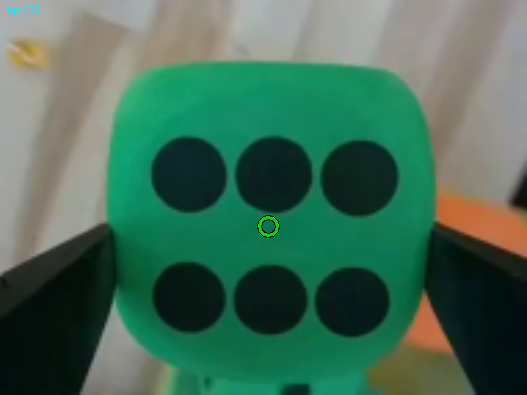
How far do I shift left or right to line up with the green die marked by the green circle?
left 0.2 centimeters
